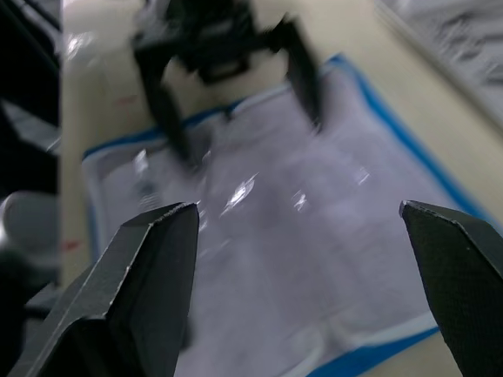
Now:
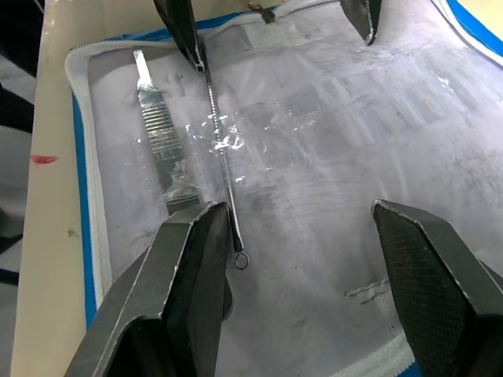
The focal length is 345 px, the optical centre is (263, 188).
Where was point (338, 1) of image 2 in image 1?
[286, 94]
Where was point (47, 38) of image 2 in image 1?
[66, 140]
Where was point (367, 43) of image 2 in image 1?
[306, 133]
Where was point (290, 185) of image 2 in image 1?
[243, 254]
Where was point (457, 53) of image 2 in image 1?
[374, 136]
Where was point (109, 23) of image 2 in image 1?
[112, 124]
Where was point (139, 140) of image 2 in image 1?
hidden
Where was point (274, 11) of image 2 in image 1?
[236, 108]
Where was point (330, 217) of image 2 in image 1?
[270, 277]
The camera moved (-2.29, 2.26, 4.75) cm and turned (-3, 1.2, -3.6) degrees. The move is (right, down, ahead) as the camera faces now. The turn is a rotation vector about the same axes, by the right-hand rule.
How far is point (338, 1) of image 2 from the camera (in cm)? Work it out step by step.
In image 1: (286, 94)
Lens distortion: small
Without the rotation = (286, 94) rotated by (3, -1.2, 3.6) degrees = (286, 76)
Shift in y = 76 - 1 = 75 px
Pixels from centre = 76 - 188 = -112 px
Depth = (focal length * move down - pixels from centre * move ahead) / shift = (345 * 2.26 - (-112) * 4.75) / 75 = (779.7 - (-532)) / 75 = 1311.7 / 75 = 17.5 cm
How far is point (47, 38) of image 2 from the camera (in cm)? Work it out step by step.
In image 1: (66, 140)
Lens distortion: small
Without the rotation = (66, 140) rotated by (3, -1.2, 3.6) degrees = (58, 108)
Shift in y = 108 - 38 = 70 px
Pixels from centre = 108 - 188 = -80 px
Depth = (focal length * move down - pixels from centre * move ahead) / shift = (345 * 2.26 - (-80) * 4.75) / 70 = (779.7 - (-380)) / 70 = 1159.7 / 70 = 16.6 cm
